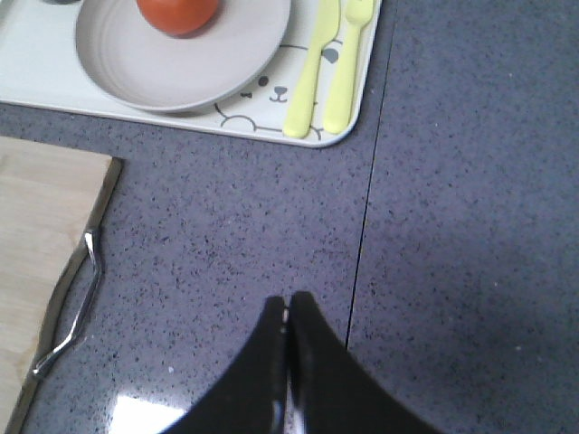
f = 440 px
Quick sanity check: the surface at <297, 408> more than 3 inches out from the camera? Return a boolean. true
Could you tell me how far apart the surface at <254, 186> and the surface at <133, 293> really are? roughly 4.9 inches
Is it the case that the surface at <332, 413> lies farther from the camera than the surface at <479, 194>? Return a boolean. false
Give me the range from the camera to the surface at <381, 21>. roughly 15.8 inches
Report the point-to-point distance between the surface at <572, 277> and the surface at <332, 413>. roughly 12.2 inches
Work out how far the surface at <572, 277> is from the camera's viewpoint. roughly 12.2 inches
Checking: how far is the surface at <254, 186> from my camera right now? roughly 14.3 inches
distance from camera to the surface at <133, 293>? roughly 13.6 inches
